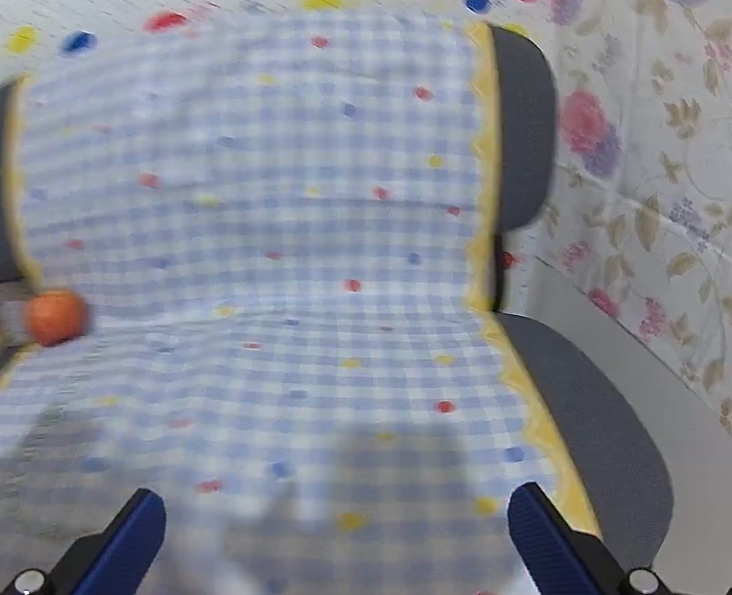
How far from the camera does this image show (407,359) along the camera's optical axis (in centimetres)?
39.8

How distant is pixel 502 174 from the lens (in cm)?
45.2

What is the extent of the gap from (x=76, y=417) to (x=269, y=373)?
0.180 m

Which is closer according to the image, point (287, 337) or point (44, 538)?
point (44, 538)

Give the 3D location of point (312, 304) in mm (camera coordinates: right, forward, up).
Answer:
(-61, 488, -8)

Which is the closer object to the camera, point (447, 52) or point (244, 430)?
point (244, 430)

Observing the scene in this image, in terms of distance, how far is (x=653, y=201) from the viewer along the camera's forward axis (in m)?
0.485

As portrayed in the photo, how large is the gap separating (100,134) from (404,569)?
0.496 meters

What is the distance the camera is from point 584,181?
612 millimetres

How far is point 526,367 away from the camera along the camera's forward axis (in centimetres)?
38.3

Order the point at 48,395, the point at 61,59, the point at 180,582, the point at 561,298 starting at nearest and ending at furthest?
the point at 180,582 < the point at 48,395 < the point at 61,59 < the point at 561,298

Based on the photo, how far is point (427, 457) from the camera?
286 millimetres

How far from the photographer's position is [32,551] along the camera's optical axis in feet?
0.584

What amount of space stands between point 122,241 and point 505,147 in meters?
0.438

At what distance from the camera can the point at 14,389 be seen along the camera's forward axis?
13.30 inches

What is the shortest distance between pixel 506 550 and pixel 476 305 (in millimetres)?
321

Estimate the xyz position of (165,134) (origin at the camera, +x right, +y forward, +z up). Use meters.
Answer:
(-0.205, 0.395, 0.181)

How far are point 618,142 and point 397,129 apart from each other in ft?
1.160

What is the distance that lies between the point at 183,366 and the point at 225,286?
132 millimetres

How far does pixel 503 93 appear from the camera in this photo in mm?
429

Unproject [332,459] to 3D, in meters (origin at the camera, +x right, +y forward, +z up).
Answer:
(-0.023, 0.281, -0.112)

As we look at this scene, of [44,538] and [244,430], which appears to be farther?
[244,430]

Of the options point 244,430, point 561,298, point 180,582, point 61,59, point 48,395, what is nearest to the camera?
point 180,582
